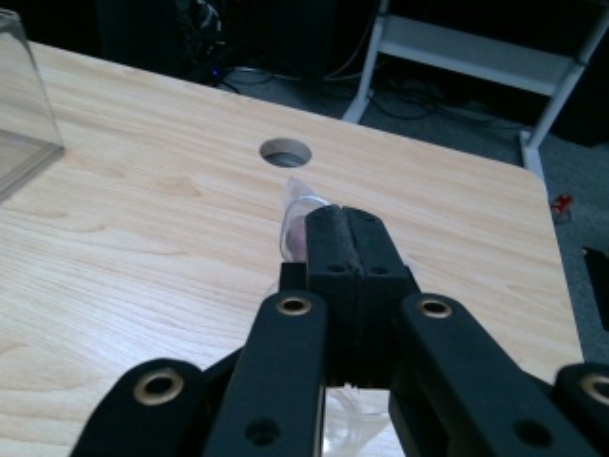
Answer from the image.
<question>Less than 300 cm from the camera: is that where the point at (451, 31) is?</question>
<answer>yes</answer>
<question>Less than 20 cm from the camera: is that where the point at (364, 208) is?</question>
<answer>no</answer>
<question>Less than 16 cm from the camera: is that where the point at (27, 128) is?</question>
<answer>no</answer>
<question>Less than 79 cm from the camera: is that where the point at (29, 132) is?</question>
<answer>yes</answer>
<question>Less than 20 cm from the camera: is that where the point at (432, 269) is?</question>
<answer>no</answer>
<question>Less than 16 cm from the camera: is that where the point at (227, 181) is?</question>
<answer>no</answer>
